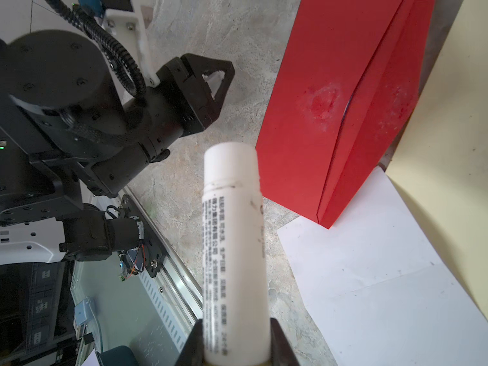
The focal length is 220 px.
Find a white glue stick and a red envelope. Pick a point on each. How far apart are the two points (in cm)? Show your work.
White glue stick: at (236, 316), depth ~ 7.1 cm
Red envelope: at (344, 98), depth ~ 21.4 cm
Gap in the image plane ~ 17.4 cm
Depth gap = 21.4 - 7.1 = 14.3 cm
Distance = sqrt(gap in the image plane**2 + depth gap**2) = sqrt(17.4**2 + 14.3**2) = 22.5 cm
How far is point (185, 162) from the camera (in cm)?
38.5
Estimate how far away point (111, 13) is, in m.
0.185
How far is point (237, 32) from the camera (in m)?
0.303
